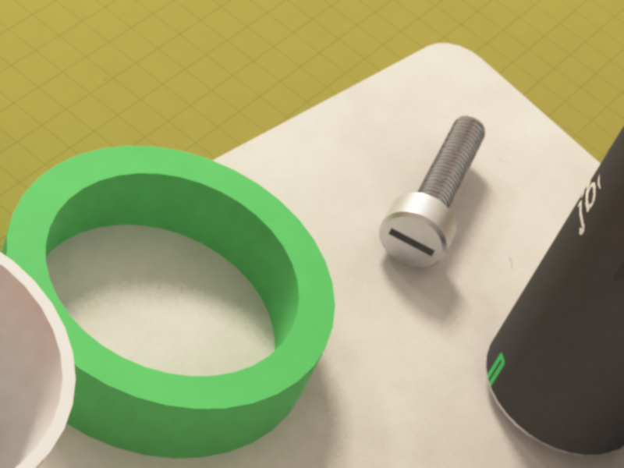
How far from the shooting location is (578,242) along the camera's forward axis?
0.577 m

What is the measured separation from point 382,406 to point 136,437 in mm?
84

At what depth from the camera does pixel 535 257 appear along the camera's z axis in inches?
26.60

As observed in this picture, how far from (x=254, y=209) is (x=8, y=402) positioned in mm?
142

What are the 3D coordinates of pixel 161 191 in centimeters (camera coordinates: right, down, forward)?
(-4.6, -1.3, 61.8)

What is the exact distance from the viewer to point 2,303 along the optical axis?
0.488 metres

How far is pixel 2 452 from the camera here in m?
0.495

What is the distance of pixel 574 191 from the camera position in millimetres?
704

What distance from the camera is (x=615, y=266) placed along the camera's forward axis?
1.855ft

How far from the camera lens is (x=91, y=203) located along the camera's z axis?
610mm

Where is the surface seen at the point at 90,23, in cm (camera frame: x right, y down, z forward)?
(-7.4, -7.1, 68.3)

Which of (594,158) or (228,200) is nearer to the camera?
(228,200)

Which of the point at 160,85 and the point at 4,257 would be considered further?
the point at 160,85

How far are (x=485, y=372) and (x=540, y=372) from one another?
0.035 meters

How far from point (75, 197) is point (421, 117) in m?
0.155

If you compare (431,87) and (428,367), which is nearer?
(428,367)

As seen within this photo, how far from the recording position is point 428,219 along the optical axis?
638 mm
